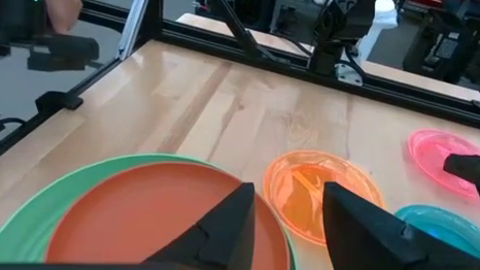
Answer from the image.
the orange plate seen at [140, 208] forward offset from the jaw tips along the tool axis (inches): 7.0
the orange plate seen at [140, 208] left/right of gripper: left
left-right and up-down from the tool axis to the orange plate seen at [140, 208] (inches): 4.7 left; 4.7 down
